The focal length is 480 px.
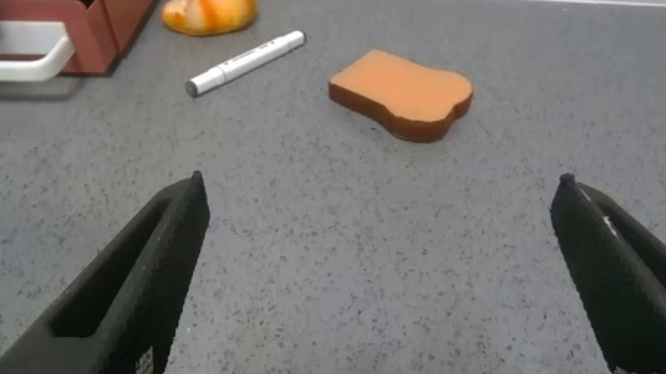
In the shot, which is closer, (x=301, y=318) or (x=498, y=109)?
(x=301, y=318)

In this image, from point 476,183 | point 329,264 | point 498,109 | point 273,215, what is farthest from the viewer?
point 498,109

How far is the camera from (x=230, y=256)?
1.042 ft

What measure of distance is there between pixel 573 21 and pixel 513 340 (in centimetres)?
47.7

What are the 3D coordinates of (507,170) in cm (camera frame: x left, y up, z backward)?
(-14.2, 1.4, -38.7)

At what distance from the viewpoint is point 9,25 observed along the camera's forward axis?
42.7 centimetres

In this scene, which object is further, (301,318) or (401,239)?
(401,239)

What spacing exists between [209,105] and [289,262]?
200 millimetres

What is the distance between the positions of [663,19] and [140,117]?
2.099ft

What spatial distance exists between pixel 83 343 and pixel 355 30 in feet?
1.762

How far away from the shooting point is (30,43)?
437 mm

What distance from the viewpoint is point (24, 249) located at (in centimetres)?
31.9

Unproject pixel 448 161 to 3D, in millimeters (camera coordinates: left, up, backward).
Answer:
(-95, 21, -393)

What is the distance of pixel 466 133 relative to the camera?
42.1 cm

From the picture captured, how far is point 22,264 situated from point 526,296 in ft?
1.066

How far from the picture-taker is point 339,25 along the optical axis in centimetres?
56.8

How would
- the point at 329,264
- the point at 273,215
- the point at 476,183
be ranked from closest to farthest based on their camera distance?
1. the point at 329,264
2. the point at 273,215
3. the point at 476,183

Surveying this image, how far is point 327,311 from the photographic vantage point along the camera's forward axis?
0.288 m

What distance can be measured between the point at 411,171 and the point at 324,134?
3.28 inches

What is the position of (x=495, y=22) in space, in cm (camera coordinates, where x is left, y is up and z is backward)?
(-19.8, 19.9, -58.6)

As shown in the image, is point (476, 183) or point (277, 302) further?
point (476, 183)

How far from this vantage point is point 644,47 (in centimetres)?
55.0

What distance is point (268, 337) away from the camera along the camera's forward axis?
274 millimetres
